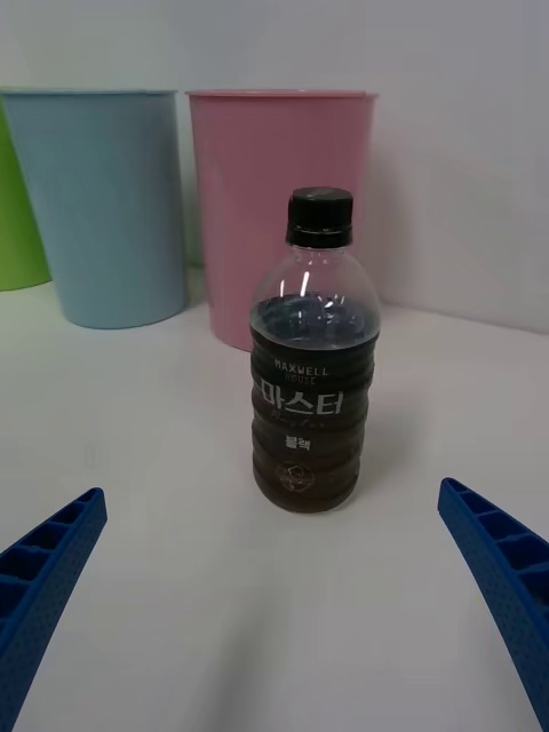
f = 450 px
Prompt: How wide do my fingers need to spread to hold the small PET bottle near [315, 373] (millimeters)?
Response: 62 millimeters

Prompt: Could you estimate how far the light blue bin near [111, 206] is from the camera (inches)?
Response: 16.6 inches

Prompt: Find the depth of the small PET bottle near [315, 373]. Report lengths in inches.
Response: 8.6 inches

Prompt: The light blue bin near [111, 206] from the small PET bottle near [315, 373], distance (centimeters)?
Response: 30.7 centimeters

